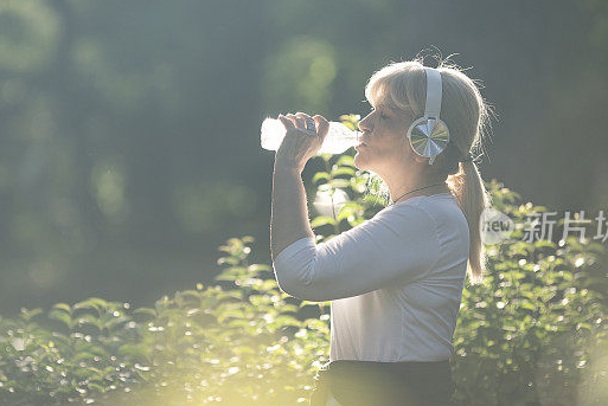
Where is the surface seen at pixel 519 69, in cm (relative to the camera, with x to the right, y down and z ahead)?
(228, -142, 2281)

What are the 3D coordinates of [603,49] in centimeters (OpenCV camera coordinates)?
(332, -171, 2392)

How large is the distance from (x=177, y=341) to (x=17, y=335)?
742mm

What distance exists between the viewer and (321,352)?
29.4ft

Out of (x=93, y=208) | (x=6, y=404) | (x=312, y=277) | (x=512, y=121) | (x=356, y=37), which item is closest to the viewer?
(x=312, y=277)

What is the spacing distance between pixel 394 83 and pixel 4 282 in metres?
43.1

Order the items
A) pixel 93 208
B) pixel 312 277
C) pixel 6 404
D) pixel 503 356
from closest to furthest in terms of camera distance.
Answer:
pixel 312 277, pixel 6 404, pixel 503 356, pixel 93 208

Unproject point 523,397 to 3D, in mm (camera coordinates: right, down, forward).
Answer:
(924, 820, 9079)

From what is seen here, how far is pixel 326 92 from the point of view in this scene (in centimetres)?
4098

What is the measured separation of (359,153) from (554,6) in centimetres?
1916

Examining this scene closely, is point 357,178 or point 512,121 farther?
point 512,121

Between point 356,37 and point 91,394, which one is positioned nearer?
point 91,394

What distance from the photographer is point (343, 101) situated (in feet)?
119

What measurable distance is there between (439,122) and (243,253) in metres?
5.30

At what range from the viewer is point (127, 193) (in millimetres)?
44262

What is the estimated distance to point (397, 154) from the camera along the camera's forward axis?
4.61 metres

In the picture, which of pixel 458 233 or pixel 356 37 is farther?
pixel 356 37

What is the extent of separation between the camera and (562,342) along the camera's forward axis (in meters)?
9.45

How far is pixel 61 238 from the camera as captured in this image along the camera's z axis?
48.3 meters

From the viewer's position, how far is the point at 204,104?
41.0 meters

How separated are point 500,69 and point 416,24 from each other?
130 centimetres

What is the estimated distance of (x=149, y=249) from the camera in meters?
47.2

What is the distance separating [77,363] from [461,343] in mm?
1811
